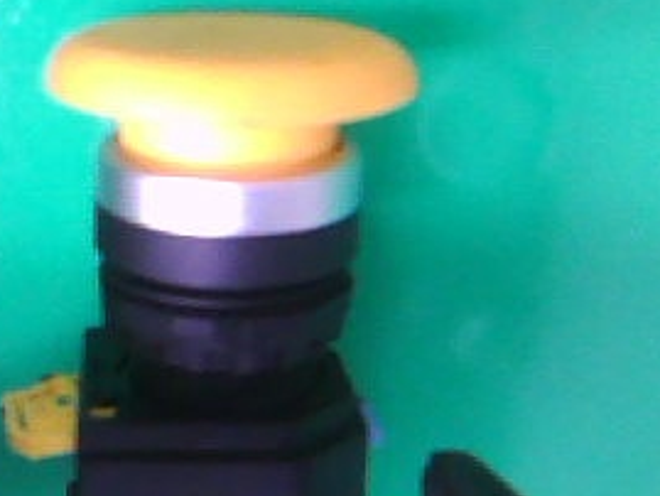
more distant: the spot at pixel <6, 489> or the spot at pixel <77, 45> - The spot at pixel <6, 489>
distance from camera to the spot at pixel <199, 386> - 119mm
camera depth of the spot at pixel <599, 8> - 144mm
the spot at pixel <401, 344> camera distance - 150mm
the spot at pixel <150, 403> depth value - 120mm
